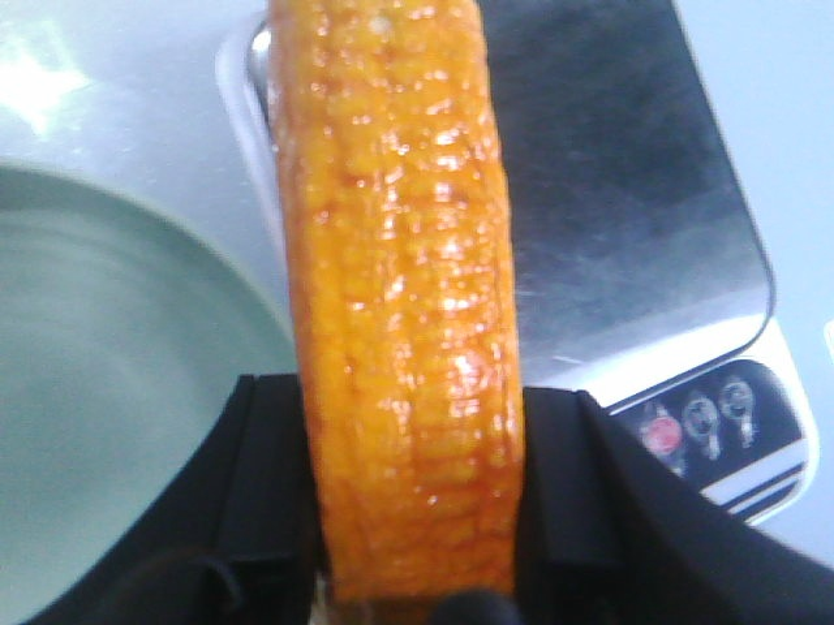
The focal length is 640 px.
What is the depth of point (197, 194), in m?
0.203
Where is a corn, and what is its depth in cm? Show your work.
Pixel: (399, 285)
Edge pixels: (294, 317), (513, 294)
Size in the image = √((513 - 294)² + (317 - 294)²) = 220 px
Actual size ≈ 3.3 cm
Depth = focal length · actual size / size in the image = 640 · 3.3 / 220 = 9.6 cm
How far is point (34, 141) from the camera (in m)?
0.194
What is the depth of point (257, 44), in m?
0.199
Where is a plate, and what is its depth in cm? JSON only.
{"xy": [116, 392], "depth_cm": 18.6}
